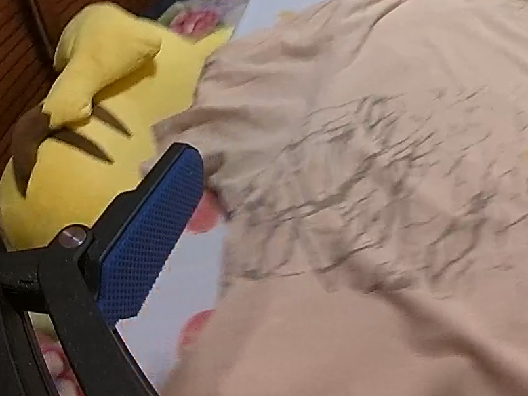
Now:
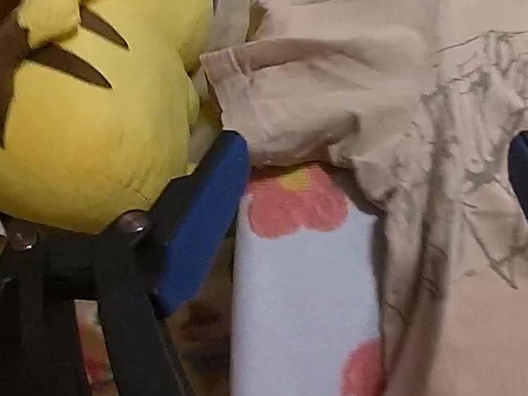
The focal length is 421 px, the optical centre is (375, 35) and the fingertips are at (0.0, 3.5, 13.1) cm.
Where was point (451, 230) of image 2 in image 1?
[285, 239]
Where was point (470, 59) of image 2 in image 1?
[338, 118]
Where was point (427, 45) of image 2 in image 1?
[306, 110]
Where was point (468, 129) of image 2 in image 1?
[317, 169]
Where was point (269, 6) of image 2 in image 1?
[199, 90]
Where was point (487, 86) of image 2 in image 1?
[350, 138]
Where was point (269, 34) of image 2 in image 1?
[193, 107]
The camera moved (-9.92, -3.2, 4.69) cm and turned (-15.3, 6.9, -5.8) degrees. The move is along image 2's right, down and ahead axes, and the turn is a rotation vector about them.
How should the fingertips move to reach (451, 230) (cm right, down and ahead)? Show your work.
Match in image 1: (285, 239)
Lens distortion: too large to triangulate
Estimated depth ≈ 14.2 cm
Right of the camera ≈ 2.8 cm
Down from the camera ≈ 7.2 cm
From the fingertips = (right, down, depth) - fingertips = (2.8, 7.2, 14.2) - (0.0, 3.5, 13.1) = (2.8, 3.7, 1.1) cm
Between the fingers? no
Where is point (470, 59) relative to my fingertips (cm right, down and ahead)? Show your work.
Match in image 1: (338, 118)
Lens distortion: small
Without the rotation = (338, 118) rotated by (15.3, -6.9, 5.8) degrees = (284, -2)
Parallax in x = 284 - 470 = -186 px
Pixels from centre = 284 - 375 = -91 px
Depth = (focal length × move right - pixels from centre × move ahead) / parallax = (421 × (-9.92) - (-91) × 4.69) / (-186) = (-4176.32 - (-426.79)) / (-186) = -3749.53 / (-186) = 20.2 cm
Right of the camera = (x - centre x) × depth / focal length = (470 - 375) × 20.2 / 421 = 4.6 cm
Down from the camera = (y - centre y) × depth / focal length = (59 - 35) × 20.2 / 421 = 1.2 cm
From the fingertips = (right, down, depth) - fingertips = (4.6, 1.2, 20.2) - (0.0, 3.5, 13.1) = (4.6, -2.3, 7.1) cm
Between the fingers? no
